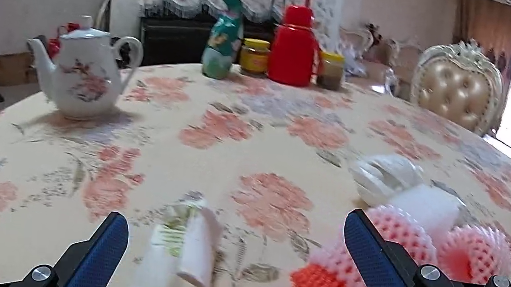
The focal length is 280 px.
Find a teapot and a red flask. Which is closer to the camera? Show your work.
Teapot: at (85, 80), depth ≈ 38.1 cm
Red flask: at (293, 48), depth ≈ 77.7 cm
Depths: 38.1 < 77.7
Closer to the camera: teapot
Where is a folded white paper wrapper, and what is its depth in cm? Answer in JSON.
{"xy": [181, 267], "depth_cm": 14.5}
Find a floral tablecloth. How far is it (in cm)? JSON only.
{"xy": [245, 139], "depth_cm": 43.9}
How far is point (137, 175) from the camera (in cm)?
31.0
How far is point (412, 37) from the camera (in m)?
3.956
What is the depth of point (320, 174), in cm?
36.6
